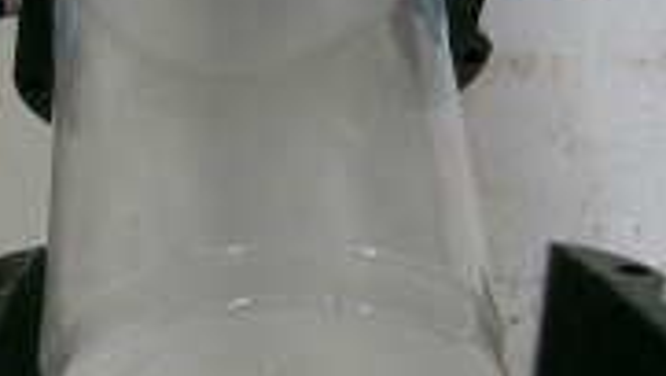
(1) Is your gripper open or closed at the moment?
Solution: Open, with its dark parts spread apart.
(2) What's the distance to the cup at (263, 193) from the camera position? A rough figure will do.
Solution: roughly 8 cm
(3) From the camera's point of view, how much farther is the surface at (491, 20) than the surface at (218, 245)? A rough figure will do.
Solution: roughly 17 cm
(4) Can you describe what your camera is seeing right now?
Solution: A clear, cylindrical container fills most of the view, with curved ridges and small glints near the bottom. Dark gripper parts show at both sides, and behind them is a pale surface with brownish marks and dark specks on the right.
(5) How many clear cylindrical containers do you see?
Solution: There is one clear cylindrical container.
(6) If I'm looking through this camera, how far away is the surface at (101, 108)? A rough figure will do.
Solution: roughly 9 cm
